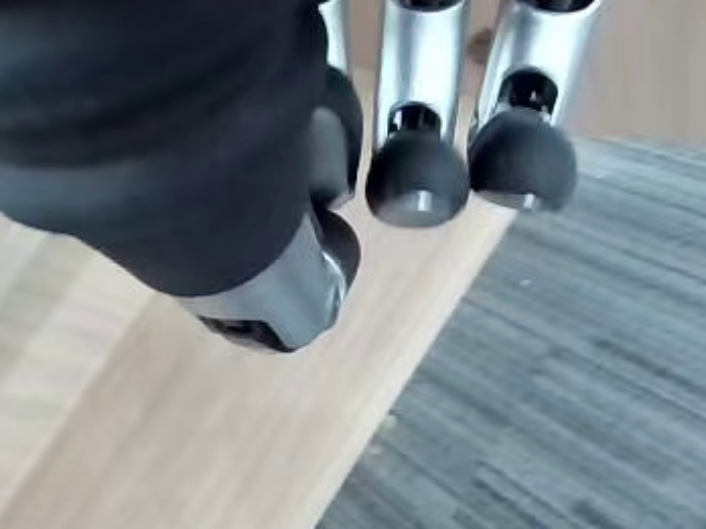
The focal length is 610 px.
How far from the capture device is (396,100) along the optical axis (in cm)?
11.8

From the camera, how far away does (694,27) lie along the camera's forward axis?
47.1 centimetres

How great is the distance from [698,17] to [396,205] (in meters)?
0.461

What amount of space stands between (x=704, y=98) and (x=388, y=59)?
1.722 feet

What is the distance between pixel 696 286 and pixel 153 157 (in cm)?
64.6

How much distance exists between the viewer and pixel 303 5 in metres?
0.061

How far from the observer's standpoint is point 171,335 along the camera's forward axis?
0.760 meters

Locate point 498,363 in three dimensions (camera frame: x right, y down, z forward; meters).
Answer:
(0.153, 0.105, 0.655)

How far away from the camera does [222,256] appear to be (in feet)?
0.256

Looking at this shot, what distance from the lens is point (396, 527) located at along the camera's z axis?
0.631 meters

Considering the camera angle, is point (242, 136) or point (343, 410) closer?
point (242, 136)

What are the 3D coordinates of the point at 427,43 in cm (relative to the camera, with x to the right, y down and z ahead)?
(1.4, -4.2, 11.4)

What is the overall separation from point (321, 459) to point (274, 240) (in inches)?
23.23

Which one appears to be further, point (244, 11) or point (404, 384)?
point (404, 384)

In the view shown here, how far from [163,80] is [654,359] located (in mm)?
627

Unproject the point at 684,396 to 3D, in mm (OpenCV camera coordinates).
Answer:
(300, 119, 570)

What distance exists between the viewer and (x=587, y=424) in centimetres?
59.6

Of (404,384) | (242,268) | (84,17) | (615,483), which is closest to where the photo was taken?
(84,17)

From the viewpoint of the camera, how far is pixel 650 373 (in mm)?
590

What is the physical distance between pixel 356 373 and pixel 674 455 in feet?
0.987

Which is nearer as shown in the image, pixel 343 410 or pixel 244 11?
pixel 244 11

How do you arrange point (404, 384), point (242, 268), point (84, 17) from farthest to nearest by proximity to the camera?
point (404, 384) → point (242, 268) → point (84, 17)

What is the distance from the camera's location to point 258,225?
3.07 inches
